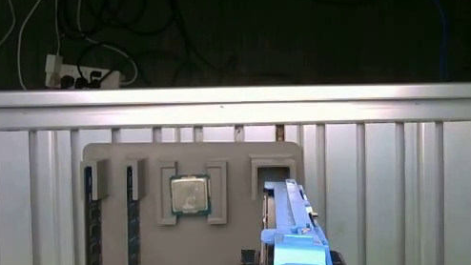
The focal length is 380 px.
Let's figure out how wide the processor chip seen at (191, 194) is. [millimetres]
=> ~35 mm
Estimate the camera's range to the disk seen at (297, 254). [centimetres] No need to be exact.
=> ~13 cm
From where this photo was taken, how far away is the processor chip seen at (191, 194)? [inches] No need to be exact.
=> ~14 in
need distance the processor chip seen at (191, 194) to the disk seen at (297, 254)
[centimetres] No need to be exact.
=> ~24 cm
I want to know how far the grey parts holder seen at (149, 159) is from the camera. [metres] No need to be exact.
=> ~0.36 m
